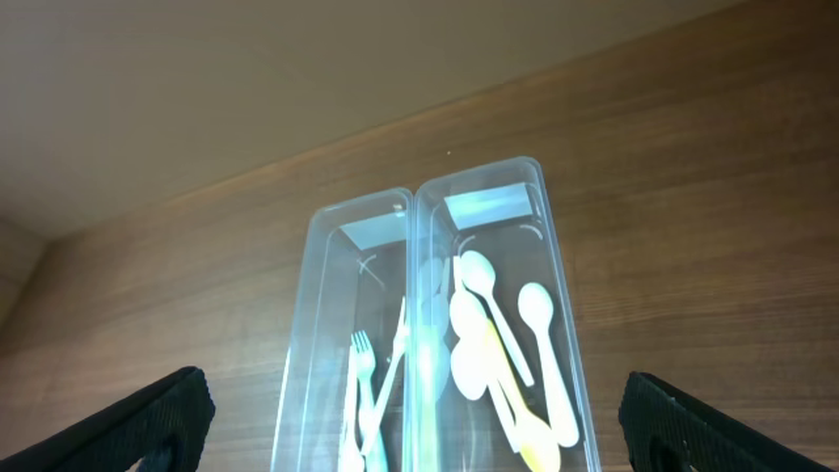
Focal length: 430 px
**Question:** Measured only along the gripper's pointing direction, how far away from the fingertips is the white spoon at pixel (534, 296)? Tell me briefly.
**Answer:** Something like 30.0cm.

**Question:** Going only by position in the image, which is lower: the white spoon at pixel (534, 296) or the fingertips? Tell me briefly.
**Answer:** In the image, the fingertips appear lower than the white spoon at pixel (534, 296).

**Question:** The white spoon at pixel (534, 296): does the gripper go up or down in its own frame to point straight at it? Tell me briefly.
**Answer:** The gripper should go down.

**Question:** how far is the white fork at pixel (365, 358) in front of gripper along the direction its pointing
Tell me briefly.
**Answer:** 30.9cm in the pointing direction.

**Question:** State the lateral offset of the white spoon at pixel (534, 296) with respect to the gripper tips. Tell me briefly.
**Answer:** 12.0cm right, approximately.

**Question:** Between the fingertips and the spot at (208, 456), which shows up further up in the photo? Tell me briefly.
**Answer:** In the photo, the fingertips appear further up.

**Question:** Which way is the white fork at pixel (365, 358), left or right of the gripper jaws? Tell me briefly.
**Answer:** From what I can see, left.

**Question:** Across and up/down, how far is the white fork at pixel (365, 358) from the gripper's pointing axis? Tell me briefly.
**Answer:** You'd move 6.0cm left and 25.8cm down.

